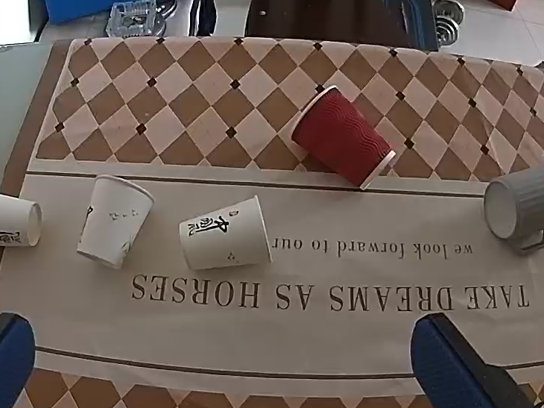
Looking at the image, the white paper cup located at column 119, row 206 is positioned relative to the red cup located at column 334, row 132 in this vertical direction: down.
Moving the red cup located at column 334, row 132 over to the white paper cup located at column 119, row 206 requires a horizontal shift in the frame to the left.
